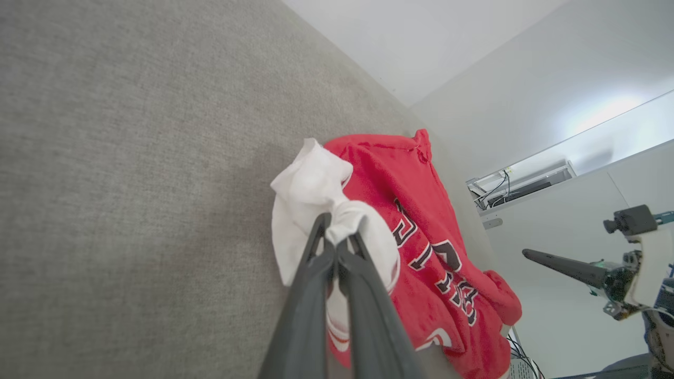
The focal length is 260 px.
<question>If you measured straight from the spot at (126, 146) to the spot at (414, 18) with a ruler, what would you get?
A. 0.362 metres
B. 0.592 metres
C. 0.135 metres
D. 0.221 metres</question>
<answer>B.</answer>
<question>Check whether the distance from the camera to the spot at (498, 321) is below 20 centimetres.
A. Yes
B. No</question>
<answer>B.</answer>
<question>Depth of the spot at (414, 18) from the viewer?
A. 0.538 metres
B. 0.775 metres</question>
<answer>A.</answer>
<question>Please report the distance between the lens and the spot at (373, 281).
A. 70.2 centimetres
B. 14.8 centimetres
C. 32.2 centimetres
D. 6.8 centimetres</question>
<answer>D.</answer>
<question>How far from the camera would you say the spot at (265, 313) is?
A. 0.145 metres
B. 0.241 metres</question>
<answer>A.</answer>
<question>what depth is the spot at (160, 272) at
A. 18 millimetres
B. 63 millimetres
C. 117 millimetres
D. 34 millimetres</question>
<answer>C.</answer>
